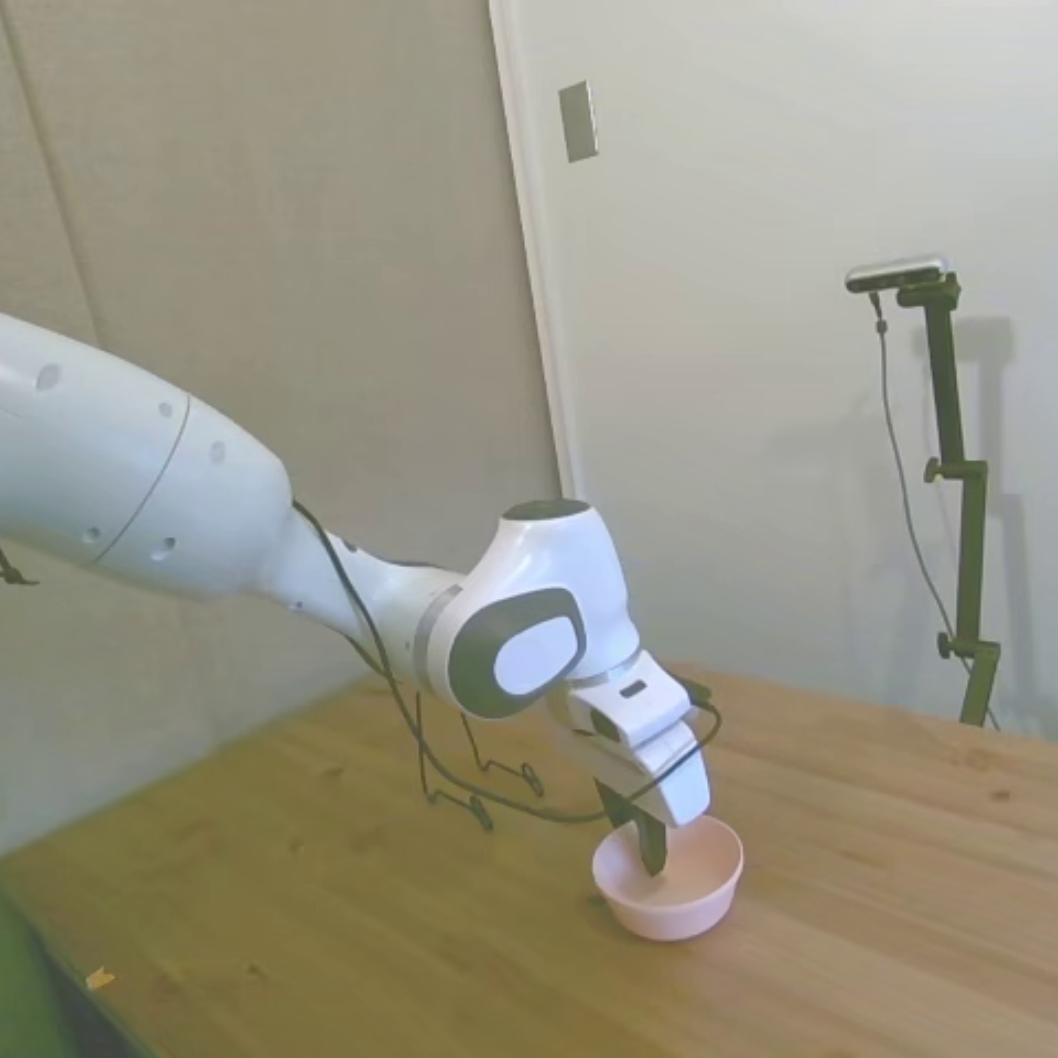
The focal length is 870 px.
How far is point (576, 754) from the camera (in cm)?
76.4
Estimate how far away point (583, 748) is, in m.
0.746
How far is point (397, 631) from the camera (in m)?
0.633
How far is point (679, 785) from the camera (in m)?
0.646
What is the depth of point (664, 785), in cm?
63.9
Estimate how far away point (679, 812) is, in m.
0.647
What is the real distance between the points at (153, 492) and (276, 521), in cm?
7.0
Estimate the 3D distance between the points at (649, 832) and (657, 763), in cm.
12.1
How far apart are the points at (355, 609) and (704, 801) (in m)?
0.300
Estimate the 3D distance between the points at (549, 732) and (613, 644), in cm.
17.6
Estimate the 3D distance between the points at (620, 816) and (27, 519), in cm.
51.9
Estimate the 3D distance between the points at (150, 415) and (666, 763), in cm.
41.1
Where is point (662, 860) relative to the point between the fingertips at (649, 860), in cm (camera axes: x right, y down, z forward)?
1.1, -0.8, -2.2
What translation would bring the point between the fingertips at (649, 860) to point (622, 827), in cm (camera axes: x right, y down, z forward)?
-2.4, -3.1, -0.6
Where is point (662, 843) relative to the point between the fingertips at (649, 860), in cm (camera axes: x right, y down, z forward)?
1.0, -2.7, -3.0
